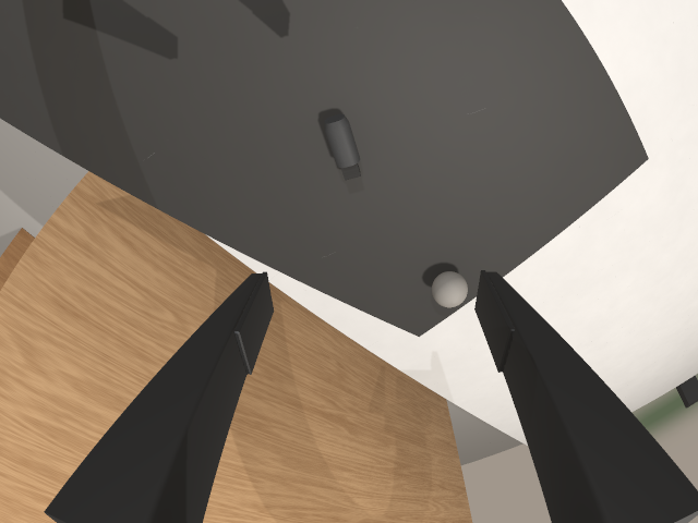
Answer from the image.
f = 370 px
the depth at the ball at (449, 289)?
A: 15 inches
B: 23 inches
A: 15 inches
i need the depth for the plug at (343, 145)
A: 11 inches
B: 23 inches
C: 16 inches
A: 11 inches
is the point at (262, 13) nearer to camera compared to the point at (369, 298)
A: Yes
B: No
A: Yes
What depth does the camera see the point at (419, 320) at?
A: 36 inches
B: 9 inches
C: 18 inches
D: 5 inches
C: 18 inches
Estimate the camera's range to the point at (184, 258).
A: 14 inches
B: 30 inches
B: 30 inches
